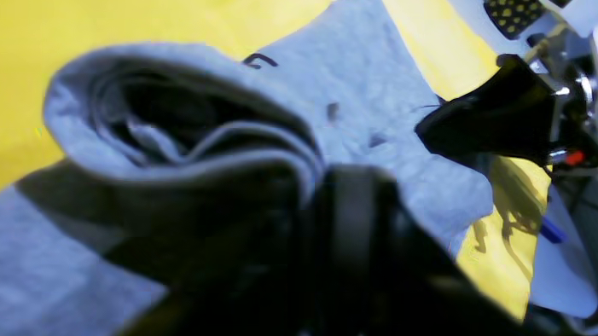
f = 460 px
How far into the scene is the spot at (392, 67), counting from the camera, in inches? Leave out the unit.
14
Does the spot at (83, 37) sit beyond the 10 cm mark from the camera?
yes
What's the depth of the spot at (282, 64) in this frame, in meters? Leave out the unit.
0.27
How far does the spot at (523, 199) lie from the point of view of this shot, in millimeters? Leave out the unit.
451
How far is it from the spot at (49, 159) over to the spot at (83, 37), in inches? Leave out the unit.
3
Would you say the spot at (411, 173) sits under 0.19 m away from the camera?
no
